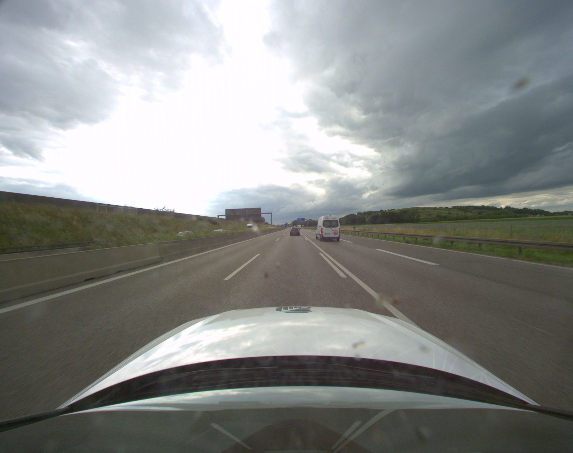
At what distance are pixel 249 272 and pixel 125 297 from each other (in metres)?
3.37

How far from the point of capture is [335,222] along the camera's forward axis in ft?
78.7

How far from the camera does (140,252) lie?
8990 mm

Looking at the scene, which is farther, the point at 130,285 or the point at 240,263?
the point at 240,263

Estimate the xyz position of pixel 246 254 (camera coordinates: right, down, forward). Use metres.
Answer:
(-2.53, 1.65, 12.19)

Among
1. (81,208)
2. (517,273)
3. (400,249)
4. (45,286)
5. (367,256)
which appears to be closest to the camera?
(45,286)

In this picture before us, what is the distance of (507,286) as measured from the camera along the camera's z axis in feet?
16.8

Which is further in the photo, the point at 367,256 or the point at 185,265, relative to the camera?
the point at 367,256

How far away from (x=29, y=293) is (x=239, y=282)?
15.9 feet

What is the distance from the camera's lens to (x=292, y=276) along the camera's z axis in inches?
260

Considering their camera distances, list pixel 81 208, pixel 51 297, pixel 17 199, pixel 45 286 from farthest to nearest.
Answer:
pixel 81 208 → pixel 17 199 → pixel 45 286 → pixel 51 297

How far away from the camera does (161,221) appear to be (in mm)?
57391

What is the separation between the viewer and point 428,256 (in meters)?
10.1

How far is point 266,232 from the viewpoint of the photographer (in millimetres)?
49771

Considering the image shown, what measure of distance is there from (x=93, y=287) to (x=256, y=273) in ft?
14.4

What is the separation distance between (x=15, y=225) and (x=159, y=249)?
30.2 metres

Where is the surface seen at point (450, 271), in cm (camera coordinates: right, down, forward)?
(506, 145, 677)

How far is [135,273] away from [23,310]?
344 centimetres

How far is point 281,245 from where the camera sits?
1756cm

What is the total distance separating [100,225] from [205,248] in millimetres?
34117

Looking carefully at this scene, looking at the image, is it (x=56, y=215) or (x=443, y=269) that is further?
(x=56, y=215)

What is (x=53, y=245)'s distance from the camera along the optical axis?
23250mm

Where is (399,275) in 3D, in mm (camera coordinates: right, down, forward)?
(3261, 1486, 6416)
